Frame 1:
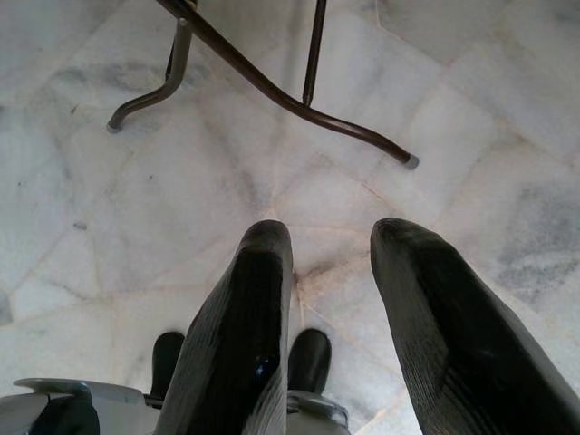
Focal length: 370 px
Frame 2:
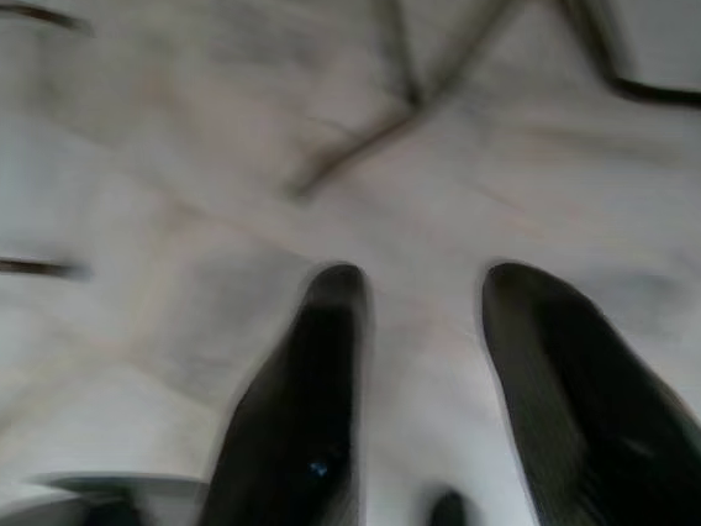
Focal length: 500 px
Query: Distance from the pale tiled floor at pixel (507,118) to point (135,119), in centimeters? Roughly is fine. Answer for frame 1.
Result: Roughly 77 cm.
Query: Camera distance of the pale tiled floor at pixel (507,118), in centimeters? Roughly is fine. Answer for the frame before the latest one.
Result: Close to 69 cm.
